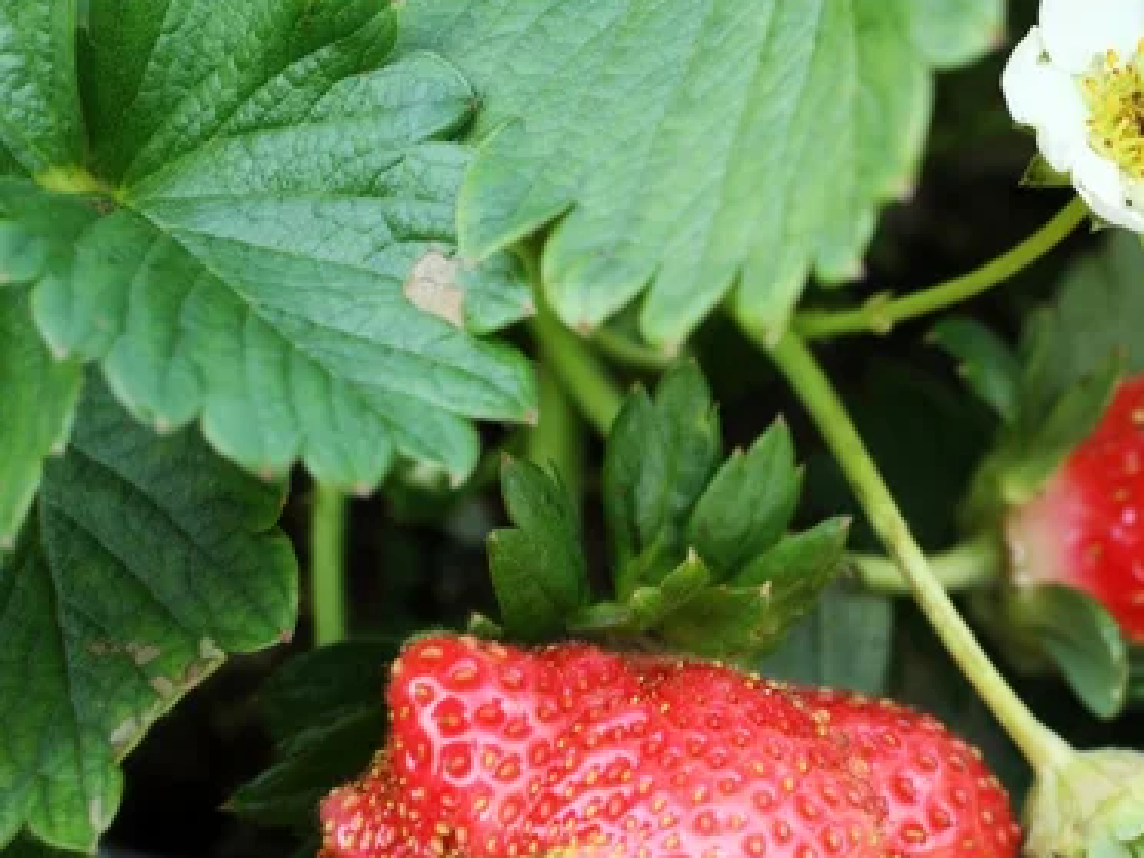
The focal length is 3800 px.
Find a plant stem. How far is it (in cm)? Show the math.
Position in the image: (911, 555)
Edge pixels: (779, 339), (1047, 770)
Apparent span = sqrt((1047 - 779)^2 + (770 - 339)^2) = 508 px
True span ≈ 3.8 cm
Depth = focal length * true span / apparent span = 3800 * 3.8 / 508 = 28.4 cm
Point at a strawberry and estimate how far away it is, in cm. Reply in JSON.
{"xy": [628, 834], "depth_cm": 26.4}
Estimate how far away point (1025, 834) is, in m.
0.28
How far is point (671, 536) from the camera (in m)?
0.28
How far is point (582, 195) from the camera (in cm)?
26.1
